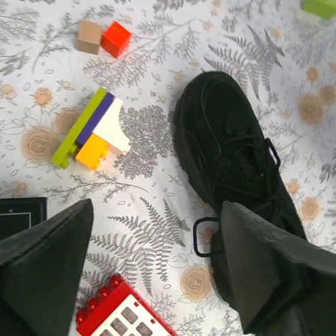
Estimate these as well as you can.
the tan cube @ (89, 36) left/right of gripper = left
side shift to align with the shoe @ (233, 154) = right: 8 cm
